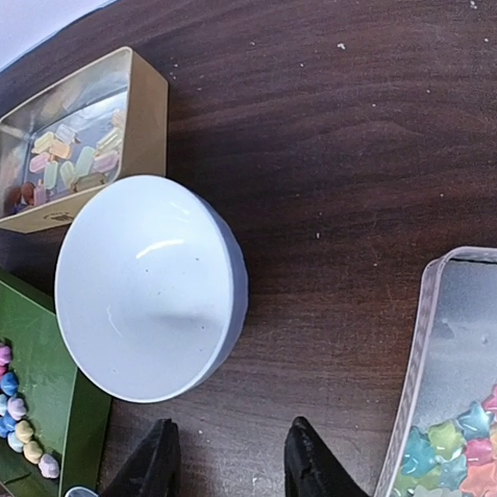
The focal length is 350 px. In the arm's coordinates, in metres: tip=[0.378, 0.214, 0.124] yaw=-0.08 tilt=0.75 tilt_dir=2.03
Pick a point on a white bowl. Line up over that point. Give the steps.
White bowl: pixel (147, 289)
Spot straight below the gripper: (314, 375)
Gap right in the image ≈ -0.091 m
Gap up in the image ≈ 0.053 m
Image right, in the arm's axes = (cos(yaw), sin(yaw)) = (cos(-0.08), sin(-0.08)) = (0.997, -0.080)
Image up, in the arm's axes = (-sin(yaw), cos(yaw)) = (0.080, 0.997)
Move = gap right × image right + gap up × image up = -0.091 × (0.997, -0.080) + 0.053 × (0.080, 0.997) = (-0.086, 0.060) m
Target = tip + move = (0.378, 0.214) + (-0.086, 0.060) = (0.292, 0.274) m
Length of the move = √((-0.086)² + 0.060²) = 0.105 m
Lined up before the move (within 0.02 m)? 0.105 ≥ 0.02, so no
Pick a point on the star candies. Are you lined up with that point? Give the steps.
Star candies: pixel (496, 435)
Spot straight below the gripper: (314, 375)
Gap right in the image ≈ 0.109 m
Gap up in the image ≈ -0.042 m
Image right, in the arm's axes = (cos(yaw), sin(yaw)) = (cos(-0.08), sin(-0.08)) = (0.997, -0.080)
Image up, in the arm's axes = (-sin(yaw), cos(yaw)) = (0.080, 0.997)
Move = gap right × image right + gap up × image up = 0.109 × (0.997, -0.080) + (-0.042) × (0.080, 0.997) = (0.105, -0.051) m
Target = tip + move = (0.378, 0.214) + (0.105, -0.051) = (0.483, 0.163) m
Length of the move = √(0.105² + (-0.051)²) = 0.117 m
Lined up (within 0.02 m)? 0.117 ≥ 0.02, so no
